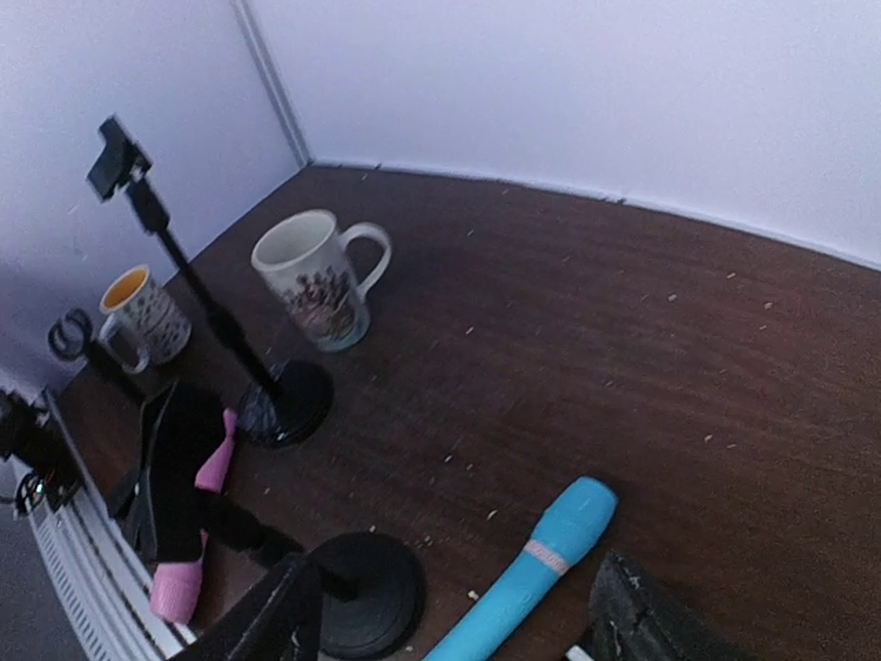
How far forward is the white mug at (300, 260), measured from the fingertips along where the gripper points?
=> 0.347 m.
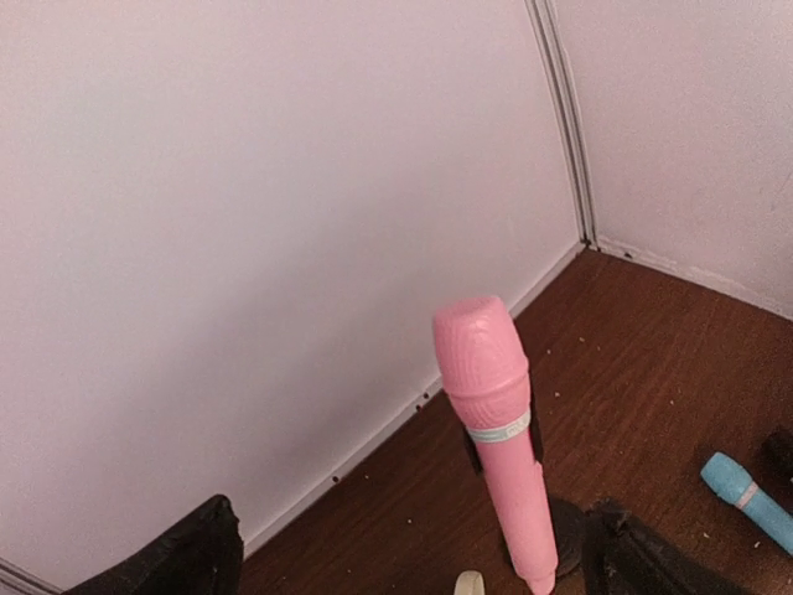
How far forward is the pink microphone at (483, 362), measured from the fingertips along where the gripper points?
=> 0.099 m.
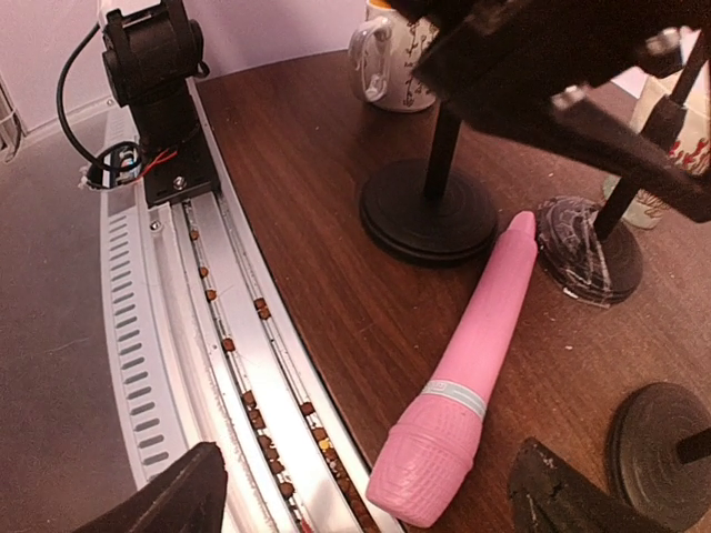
How far forward is the mug at (386, 49), measured from the fingertips along where the gripper points?
=> 0.332 m.
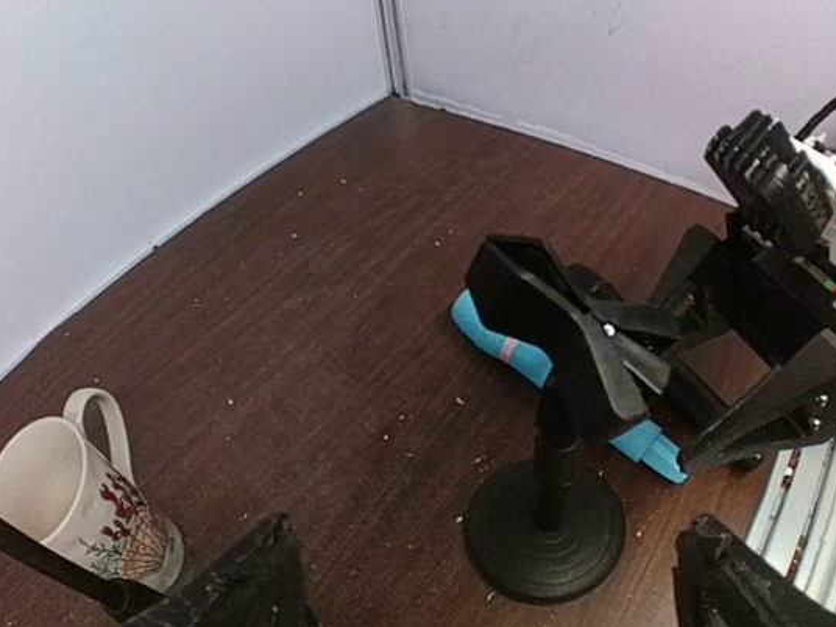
How far forward is the white mug at (53, 487), measured from the fingertips along where the gripper points?
=> 0.110 m.
